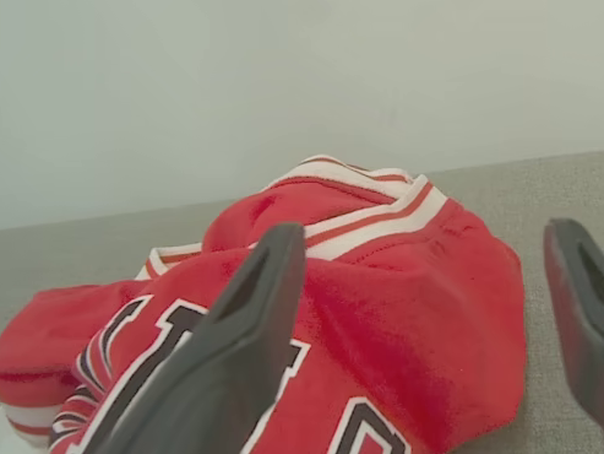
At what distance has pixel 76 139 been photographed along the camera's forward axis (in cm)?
70.8

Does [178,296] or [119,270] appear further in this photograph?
[119,270]

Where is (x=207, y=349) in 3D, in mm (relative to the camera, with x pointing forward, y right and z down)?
(85, -12, 16)

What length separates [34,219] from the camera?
780 millimetres

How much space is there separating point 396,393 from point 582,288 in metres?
0.109

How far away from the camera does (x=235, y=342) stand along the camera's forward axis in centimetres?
8.6

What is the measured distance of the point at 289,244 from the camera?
0.104m

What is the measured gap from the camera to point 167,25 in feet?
2.012

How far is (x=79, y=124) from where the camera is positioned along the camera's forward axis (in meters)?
0.699

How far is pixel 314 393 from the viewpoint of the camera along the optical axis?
172mm

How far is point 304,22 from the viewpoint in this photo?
22.45 inches

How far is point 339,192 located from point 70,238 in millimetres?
329

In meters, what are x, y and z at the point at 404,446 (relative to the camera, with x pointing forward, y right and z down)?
(0.163, 0.028, 0.060)

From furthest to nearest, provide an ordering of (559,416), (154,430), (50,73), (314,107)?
1. (50,73)
2. (314,107)
3. (559,416)
4. (154,430)

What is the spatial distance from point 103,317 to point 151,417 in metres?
0.160

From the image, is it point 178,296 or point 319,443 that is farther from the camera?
point 178,296

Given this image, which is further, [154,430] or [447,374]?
[447,374]

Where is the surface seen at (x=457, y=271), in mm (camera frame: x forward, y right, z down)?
(220, 58, 17)

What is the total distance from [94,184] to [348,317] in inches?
23.47

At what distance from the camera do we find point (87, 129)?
69.7 centimetres

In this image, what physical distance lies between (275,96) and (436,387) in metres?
0.473

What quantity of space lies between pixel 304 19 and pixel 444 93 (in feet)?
0.483

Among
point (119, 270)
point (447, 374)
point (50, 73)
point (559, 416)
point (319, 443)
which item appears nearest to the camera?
point (319, 443)
